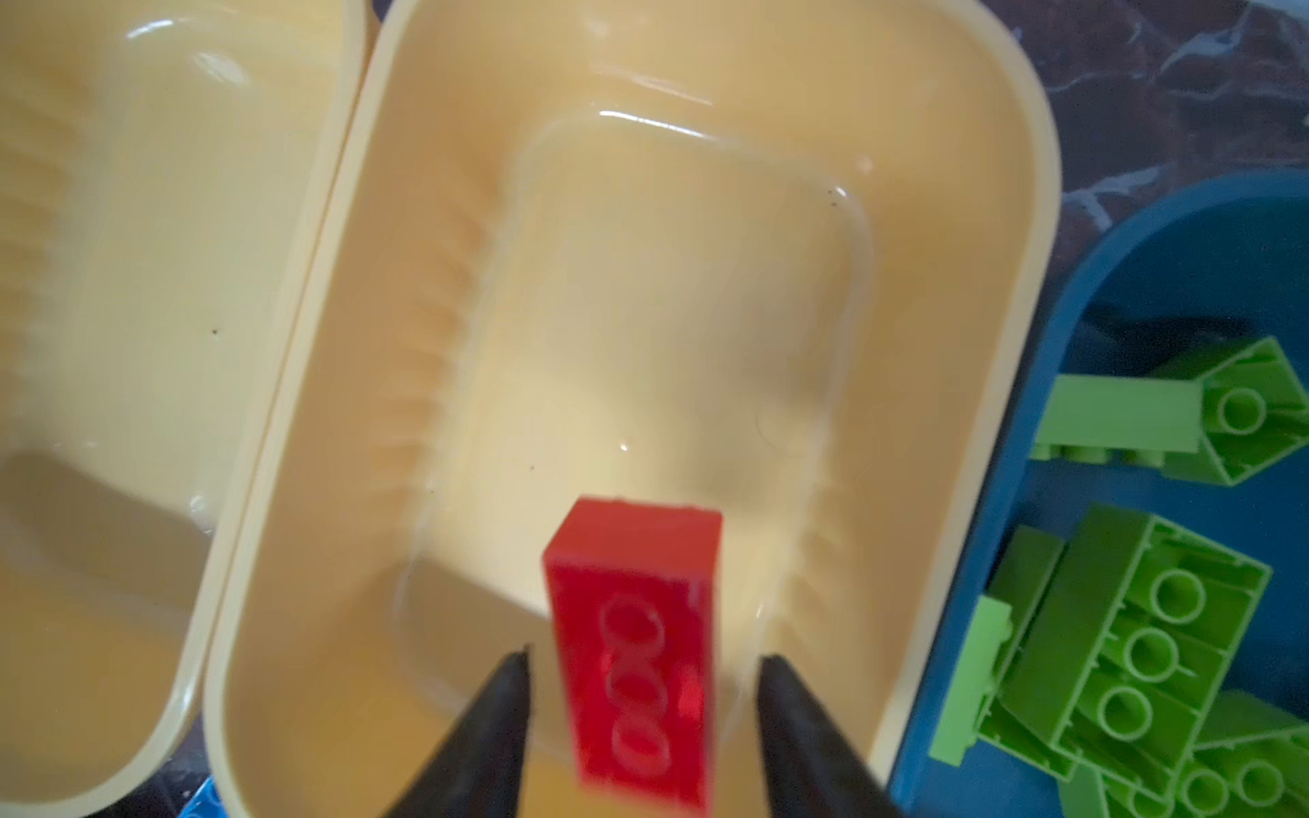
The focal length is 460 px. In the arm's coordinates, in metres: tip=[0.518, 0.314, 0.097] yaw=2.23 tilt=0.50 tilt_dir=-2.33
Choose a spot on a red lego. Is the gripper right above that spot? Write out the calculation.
Red lego: at (638, 637)
Spot straight below the gripper: (632, 676)
Offset right in the picture ≈ 0.002 m
Offset up in the picture ≈ 0.012 m
Picture right, in the arm's axes = (cos(yaw), sin(yaw)) = (cos(2.23), sin(2.23)) = (-0.612, 0.790)
Picture up, in the arm's axes = (-sin(yaw), cos(yaw)) = (-0.790, -0.612)
Move = offset right × picture right + offset up × picture up = 0.002 × (-0.612, 0.790) + 0.012 × (-0.790, -0.612) = (-0.011, -0.006) m
Target = tip + move = (0.518, 0.314) + (-0.011, -0.006) = (0.507, 0.308) m
Distance to move = √((-0.011)² + (-0.006)²) = 0.013 m
Lined up (within 0.02 m)? 0.013 < 0.02, so yes
